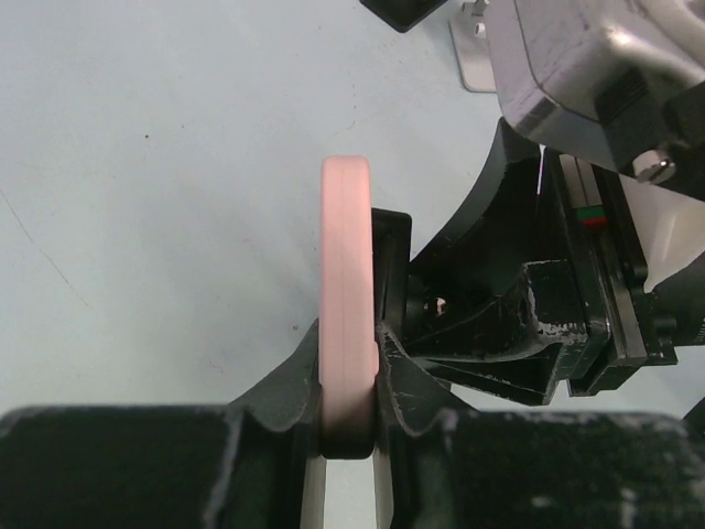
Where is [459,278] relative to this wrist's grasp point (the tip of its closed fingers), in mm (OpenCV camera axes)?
(46, -13, 36)

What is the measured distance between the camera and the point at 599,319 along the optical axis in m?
0.111

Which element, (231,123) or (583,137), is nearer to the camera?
(583,137)

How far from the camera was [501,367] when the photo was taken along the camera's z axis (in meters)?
0.171

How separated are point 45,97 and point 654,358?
0.491m

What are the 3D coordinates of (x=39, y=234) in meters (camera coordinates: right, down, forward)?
(-0.259, -0.028, 0.348)

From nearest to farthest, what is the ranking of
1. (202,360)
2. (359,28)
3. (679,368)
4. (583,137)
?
(583,137) → (202,360) → (679,368) → (359,28)

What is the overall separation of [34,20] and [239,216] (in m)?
0.287

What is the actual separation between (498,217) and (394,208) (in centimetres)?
25.1

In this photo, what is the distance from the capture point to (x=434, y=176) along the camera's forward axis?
424 mm

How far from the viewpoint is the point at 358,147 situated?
0.423 metres

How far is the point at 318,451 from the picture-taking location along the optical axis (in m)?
0.091

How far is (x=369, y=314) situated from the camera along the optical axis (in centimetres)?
9.9

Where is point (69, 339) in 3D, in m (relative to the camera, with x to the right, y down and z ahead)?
(-0.218, 0.055, 0.325)

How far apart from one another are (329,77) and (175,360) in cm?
31.4

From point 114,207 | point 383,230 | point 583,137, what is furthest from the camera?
point 114,207

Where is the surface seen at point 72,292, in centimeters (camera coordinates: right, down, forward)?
(-22.4, 1.9, 33.7)

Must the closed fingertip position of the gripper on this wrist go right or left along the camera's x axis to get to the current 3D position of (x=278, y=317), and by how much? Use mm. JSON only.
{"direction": "left", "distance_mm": 63}

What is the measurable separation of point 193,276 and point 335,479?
0.644 ft

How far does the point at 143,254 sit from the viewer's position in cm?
35.5

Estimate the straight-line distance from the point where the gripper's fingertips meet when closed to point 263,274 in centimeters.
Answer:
22.9

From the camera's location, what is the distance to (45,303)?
13.03 inches

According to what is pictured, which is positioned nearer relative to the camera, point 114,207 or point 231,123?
point 114,207

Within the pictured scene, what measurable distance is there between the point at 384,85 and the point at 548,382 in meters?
0.386

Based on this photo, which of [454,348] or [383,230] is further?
[383,230]

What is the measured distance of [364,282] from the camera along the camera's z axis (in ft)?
0.328

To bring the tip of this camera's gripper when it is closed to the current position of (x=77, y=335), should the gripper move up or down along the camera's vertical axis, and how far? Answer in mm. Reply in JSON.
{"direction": "down", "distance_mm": 34}
